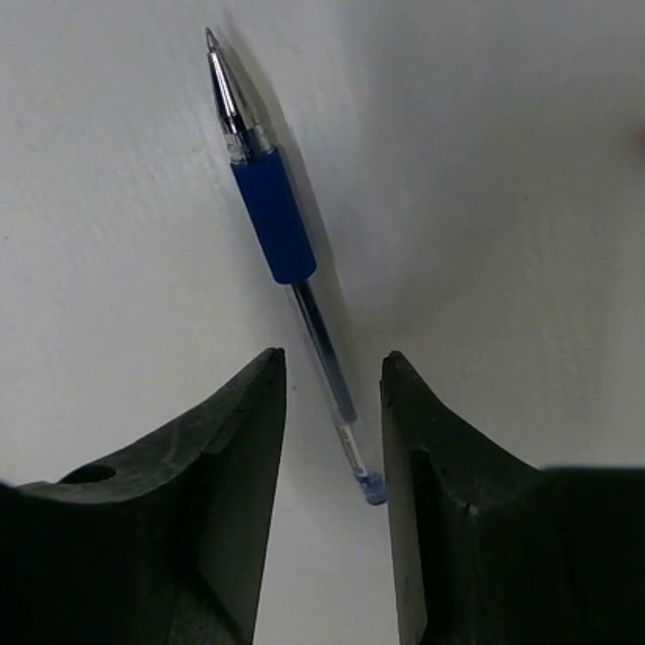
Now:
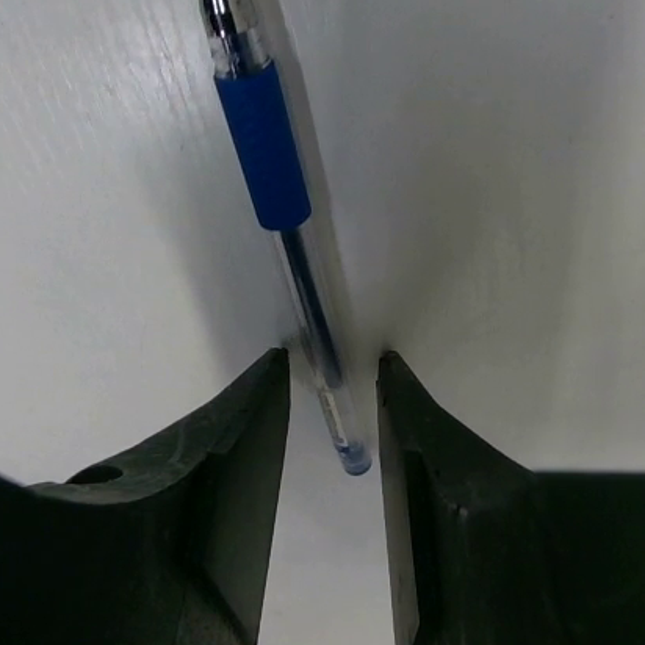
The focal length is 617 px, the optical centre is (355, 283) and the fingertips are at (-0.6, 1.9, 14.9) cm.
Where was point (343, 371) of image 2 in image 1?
[356, 404]
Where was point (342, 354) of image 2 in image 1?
[353, 387]
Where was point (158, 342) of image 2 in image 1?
[199, 380]
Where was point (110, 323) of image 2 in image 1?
[158, 364]
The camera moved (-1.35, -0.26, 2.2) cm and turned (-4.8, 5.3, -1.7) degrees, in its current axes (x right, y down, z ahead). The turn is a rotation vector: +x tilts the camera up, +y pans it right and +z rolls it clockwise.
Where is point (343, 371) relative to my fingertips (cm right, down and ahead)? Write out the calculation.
Same point in image 1: (356, 404)
Lens distortion: small
Without the rotation = (356, 404) rotated by (4.8, -5.3, 1.7) degrees = (296, 351)
Shift in x = 296 - 343 = -47 px
Pixels from centre = 296 - 355 = -59 px
Depth = (focal length * move right - pixels from centre * move ahead) / shift = (617 * (-1.35) - (-59) * 2.2) / (-47) = (-832.95 - (-129.8)) / (-47) = -703.15 / (-47) = 15.0 cm
Right of the camera = (x - centre x) * depth / focal length = (343 - 355) * 15.0 / 617 = -0.3 cm
Down from the camera = (y - centre y) * depth / focal length = (371 - 283) * 15.0 / 617 = 2.1 cm
Offset = (right, down, depth) - fingertips = (-0.3, 2.1, 15.0) - (-0.6, 1.9, 14.9) = (0.3, 0.2, 0.1) cm
Would closing now pinch that exact spot? yes
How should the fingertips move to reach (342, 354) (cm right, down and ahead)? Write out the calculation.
Same point in image 1: (353, 387)
Lens distortion: small
Without the rotation = (353, 387) rotated by (4.8, -5.3, 1.7) degrees = (294, 334)
Shift in x = 294 - 342 = -48 px
Pixels from centre = 294 - 355 = -61 px
Depth = (focal length * move right - pixels from centre * move ahead) / shift = (617 * (-1.35) - (-61) * 2.2) / (-48) = (-832.95 - (-134.2)) / (-48) = -698.75 / (-48) = 14.6 cm
Right of the camera = (x - centre x) * depth / focal length = (342 - 355) * 14.6 / 617 = -0.3 cm
Down from the camera = (y - centre y) * depth / focal length = (354 - 283) * 14.6 / 617 = 1.7 cm
Offset = (right, down, depth) - fingertips = (-0.3, 1.7, 14.6) - (-0.6, 1.9, 14.9) = (0.3, -0.2, -0.3) cm
Would closing now pinch that exact spot? yes
